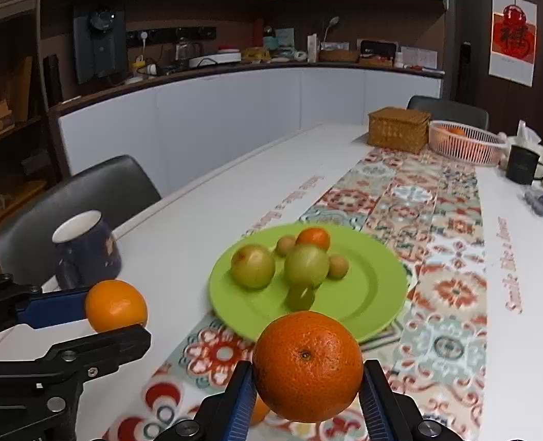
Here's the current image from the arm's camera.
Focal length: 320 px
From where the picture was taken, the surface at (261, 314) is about thirty-one centimetres away.
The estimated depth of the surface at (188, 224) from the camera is fifty-two centimetres.
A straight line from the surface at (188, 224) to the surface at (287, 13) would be two hundred twenty-three centimetres long.
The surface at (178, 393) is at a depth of twenty-four centimetres.
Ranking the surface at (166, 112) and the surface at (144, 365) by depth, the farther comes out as the surface at (166, 112).
